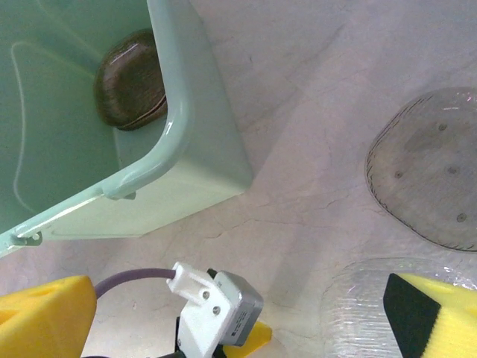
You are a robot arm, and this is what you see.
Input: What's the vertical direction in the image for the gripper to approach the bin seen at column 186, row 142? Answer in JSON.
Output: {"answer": "up"}
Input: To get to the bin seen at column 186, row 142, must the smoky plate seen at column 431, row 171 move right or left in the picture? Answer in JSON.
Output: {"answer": "left"}
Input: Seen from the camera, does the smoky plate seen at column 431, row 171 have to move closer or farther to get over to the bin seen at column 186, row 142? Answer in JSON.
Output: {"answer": "closer"}
